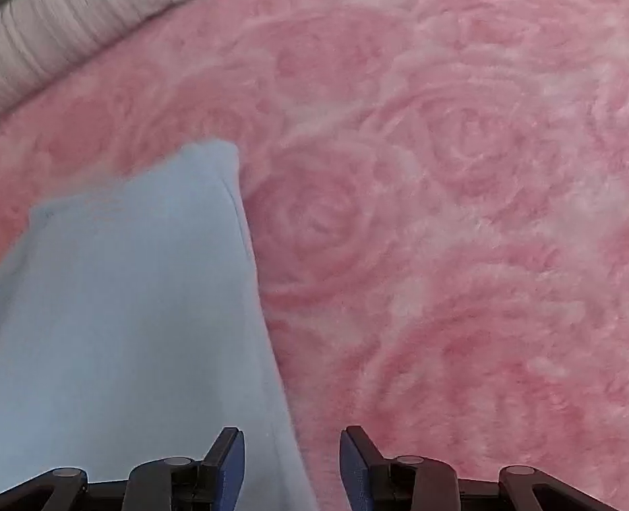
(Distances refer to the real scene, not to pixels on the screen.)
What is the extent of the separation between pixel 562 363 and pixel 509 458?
0.132 ft

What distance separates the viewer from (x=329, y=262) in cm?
22.8

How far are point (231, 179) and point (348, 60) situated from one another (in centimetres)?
15.2

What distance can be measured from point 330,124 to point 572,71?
0.148 m

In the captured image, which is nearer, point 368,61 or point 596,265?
point 596,265

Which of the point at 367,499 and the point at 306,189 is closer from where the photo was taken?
the point at 367,499

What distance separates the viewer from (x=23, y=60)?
0.448 m

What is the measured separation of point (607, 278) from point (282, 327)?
0.138 metres

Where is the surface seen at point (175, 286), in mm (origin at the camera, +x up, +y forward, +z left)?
(-12, 191, 54)

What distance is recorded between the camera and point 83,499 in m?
0.077

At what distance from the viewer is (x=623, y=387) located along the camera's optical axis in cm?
15.0

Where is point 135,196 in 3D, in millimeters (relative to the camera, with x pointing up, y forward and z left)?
(29, 221, 82)

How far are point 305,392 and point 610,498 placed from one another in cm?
12.2

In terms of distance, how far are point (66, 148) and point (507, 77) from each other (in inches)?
13.32

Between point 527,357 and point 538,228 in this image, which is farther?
point 538,228

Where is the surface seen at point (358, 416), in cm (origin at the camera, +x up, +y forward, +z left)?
(-5.9, 17.9, -1.7)

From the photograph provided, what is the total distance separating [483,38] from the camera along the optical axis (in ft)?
0.959

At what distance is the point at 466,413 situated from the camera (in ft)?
0.545

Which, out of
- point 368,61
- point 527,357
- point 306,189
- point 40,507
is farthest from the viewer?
point 368,61

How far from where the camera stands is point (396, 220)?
0.229m

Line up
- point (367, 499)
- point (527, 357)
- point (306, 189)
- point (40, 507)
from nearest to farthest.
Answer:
1. point (40, 507)
2. point (367, 499)
3. point (527, 357)
4. point (306, 189)

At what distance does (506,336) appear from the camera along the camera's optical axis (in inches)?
7.03

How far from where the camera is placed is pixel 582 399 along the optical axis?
0.154 meters
